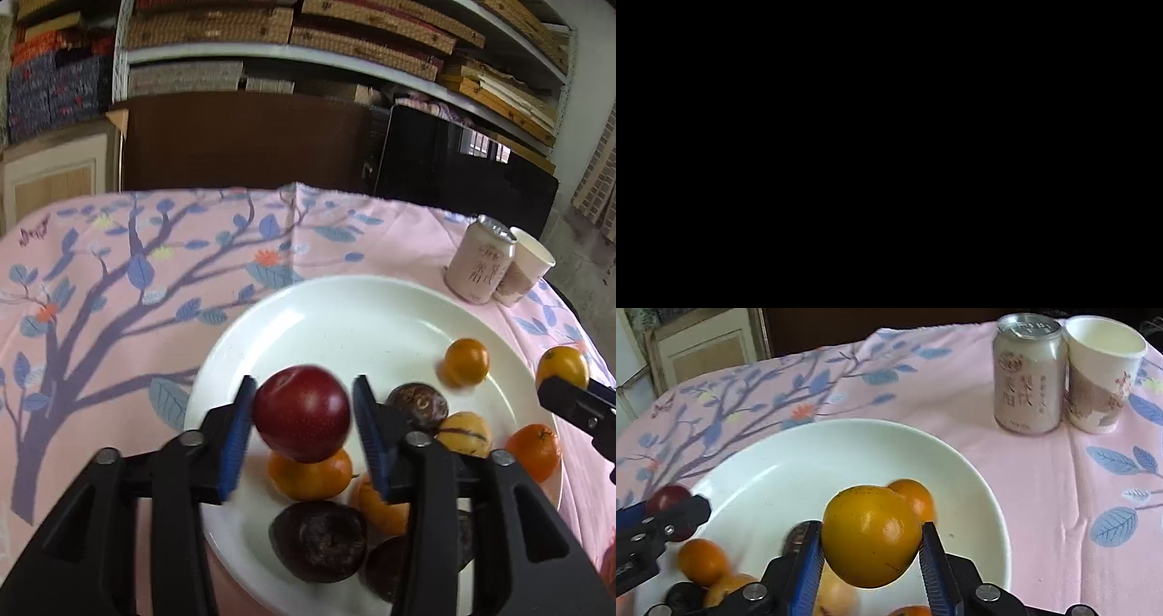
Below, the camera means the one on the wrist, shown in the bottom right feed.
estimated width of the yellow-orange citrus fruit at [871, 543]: 1.4 inches
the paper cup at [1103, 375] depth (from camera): 7.6 inches
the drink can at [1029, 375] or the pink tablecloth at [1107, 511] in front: the pink tablecloth
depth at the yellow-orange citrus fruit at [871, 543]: 4.1 inches
